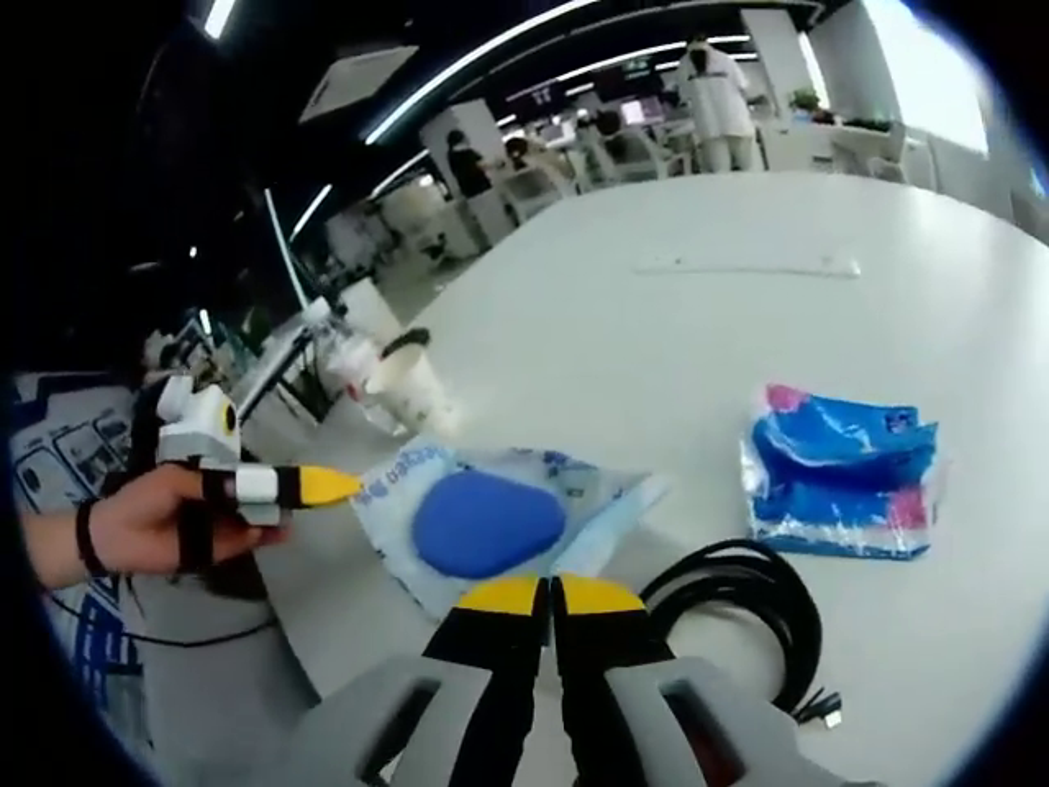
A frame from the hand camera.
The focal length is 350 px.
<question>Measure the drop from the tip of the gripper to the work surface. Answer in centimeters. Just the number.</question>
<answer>7.3</answer>
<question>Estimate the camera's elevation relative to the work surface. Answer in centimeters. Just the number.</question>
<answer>19.5</answer>
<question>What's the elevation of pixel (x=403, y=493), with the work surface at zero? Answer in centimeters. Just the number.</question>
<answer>4.7</answer>
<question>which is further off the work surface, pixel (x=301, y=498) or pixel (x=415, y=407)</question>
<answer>pixel (x=301, y=498)</answer>
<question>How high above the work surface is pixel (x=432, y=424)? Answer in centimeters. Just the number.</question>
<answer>2.2</answer>
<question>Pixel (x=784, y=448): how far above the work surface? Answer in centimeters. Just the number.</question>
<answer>2.8</answer>
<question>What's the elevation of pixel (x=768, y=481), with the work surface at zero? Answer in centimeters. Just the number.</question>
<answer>1.7</answer>
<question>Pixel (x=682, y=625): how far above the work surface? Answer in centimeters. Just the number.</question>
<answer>0.0</answer>
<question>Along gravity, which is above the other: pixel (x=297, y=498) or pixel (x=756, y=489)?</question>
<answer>pixel (x=297, y=498)</answer>
